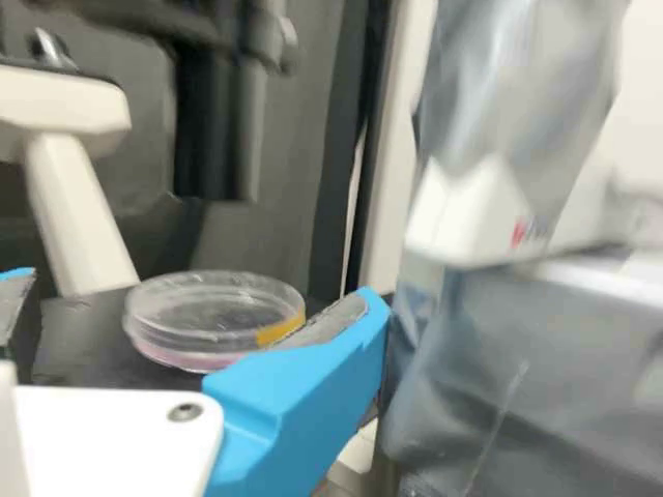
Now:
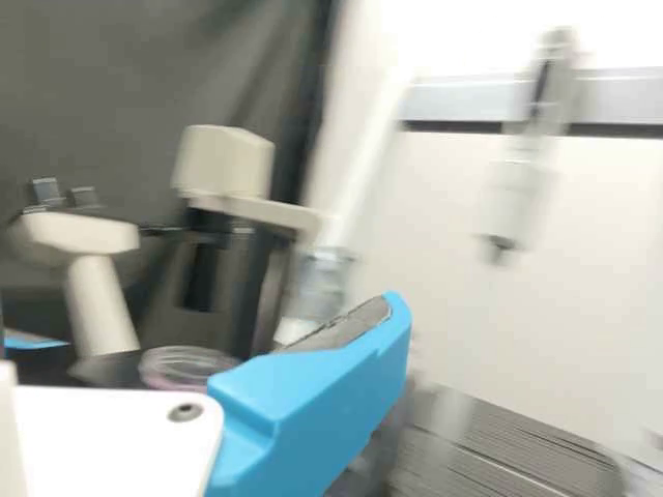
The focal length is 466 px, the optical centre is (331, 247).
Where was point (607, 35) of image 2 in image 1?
out of view
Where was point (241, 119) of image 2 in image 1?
out of view
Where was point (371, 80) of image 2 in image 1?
out of view
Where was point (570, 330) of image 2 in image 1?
out of view
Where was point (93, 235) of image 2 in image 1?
[39, 99]
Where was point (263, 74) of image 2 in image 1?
out of view
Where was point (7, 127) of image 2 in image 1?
out of view
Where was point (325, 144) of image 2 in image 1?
out of view
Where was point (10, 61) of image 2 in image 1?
out of view
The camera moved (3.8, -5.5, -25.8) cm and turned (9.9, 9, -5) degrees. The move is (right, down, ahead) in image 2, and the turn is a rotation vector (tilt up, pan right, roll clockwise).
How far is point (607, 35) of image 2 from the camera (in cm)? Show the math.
Same point in image 1: out of view, so can't triangulate
Depth ≈ 86.0 cm
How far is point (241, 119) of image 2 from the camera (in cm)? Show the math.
Same point in image 1: out of view, so can't triangulate
Depth ≈ 105.5 cm
